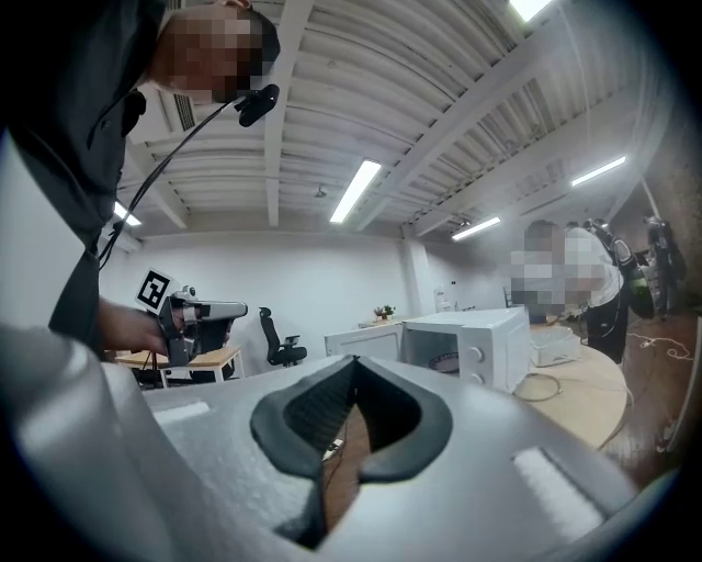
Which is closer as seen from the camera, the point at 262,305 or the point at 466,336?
the point at 466,336

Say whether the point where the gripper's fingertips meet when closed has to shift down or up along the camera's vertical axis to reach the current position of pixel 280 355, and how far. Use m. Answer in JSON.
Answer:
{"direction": "down", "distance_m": 1.082}

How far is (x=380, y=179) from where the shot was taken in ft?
7.659

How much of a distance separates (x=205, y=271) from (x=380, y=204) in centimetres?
316.4

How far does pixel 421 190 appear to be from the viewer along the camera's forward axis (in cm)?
265.9

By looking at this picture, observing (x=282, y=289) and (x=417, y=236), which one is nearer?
(x=282, y=289)

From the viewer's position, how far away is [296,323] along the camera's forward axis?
2.734m

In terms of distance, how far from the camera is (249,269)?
258.3cm

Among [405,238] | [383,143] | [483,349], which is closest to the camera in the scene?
[483,349]

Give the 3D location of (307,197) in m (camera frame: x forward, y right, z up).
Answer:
(2.554, -0.822, 1.334)

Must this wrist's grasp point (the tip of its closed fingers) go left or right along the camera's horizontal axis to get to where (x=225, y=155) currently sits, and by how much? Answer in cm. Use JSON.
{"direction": "left", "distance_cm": 153.3}

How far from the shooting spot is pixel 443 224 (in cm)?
400.6

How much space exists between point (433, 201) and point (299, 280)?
3026mm

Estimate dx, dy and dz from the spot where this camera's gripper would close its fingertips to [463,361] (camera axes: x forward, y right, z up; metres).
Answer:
(0.294, 0.312, -0.190)

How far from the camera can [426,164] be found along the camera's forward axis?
1700 mm

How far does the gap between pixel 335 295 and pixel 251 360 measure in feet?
6.059

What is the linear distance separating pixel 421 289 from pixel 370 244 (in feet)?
5.024

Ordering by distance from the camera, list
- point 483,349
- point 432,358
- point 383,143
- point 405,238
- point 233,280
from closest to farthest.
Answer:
point 483,349, point 432,358, point 383,143, point 233,280, point 405,238

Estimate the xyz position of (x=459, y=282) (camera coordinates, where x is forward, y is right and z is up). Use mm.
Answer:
(4485, 3019, -163)

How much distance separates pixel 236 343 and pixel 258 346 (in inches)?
14.73

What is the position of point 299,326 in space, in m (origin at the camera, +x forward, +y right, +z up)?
(2.744, -0.991, -0.859)

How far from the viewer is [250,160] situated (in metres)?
1.613

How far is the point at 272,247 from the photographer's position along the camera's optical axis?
2782 millimetres

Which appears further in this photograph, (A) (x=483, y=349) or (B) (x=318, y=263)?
(B) (x=318, y=263)

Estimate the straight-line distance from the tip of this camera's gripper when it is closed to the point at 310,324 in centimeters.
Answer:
293.6

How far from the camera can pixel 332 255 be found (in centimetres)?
318.3

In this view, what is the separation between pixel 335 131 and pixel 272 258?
7.225 ft
